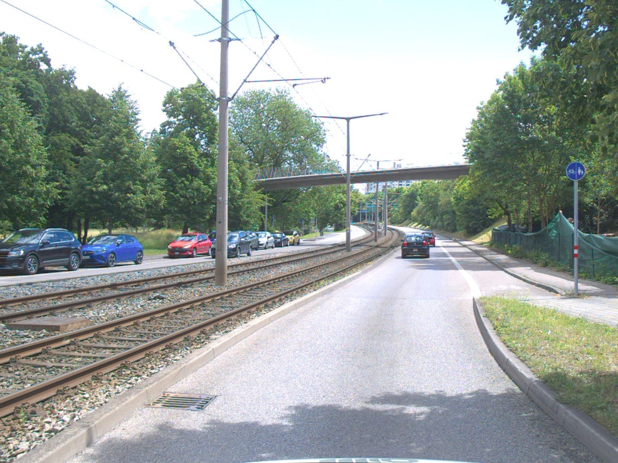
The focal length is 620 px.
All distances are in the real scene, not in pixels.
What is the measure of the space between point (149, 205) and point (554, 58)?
112 ft

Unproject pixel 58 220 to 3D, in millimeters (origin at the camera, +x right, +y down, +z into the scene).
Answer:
(-19012, -793, 48283)

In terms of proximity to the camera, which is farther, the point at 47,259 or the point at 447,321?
the point at 47,259

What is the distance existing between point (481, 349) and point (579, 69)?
3982 mm

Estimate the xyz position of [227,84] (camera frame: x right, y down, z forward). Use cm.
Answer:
(-247, -428, 1909)

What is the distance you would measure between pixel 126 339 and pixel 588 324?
22.7 ft

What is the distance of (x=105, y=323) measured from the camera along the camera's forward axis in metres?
10.4

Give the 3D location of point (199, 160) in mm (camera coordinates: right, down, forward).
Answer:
(-8188, -5080, 47060)

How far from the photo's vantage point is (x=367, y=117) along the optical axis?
4837 centimetres

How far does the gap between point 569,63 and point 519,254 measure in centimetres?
3055

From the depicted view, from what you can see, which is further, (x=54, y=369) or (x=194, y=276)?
(x=194, y=276)

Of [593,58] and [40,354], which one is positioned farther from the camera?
[40,354]

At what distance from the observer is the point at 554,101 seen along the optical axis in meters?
5.81

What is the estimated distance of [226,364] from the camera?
716 centimetres

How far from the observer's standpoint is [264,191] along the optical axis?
7171 cm

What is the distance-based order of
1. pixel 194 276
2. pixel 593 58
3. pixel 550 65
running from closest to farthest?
pixel 593 58, pixel 550 65, pixel 194 276

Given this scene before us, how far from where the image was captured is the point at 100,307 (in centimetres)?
1350

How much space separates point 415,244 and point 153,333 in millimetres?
27978

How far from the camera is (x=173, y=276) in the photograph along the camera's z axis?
2161cm

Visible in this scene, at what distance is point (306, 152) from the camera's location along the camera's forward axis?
73586mm

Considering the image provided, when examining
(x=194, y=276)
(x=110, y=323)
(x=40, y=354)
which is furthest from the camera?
(x=194, y=276)

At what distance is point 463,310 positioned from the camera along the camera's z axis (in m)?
12.2

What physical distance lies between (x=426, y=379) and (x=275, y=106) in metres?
68.1
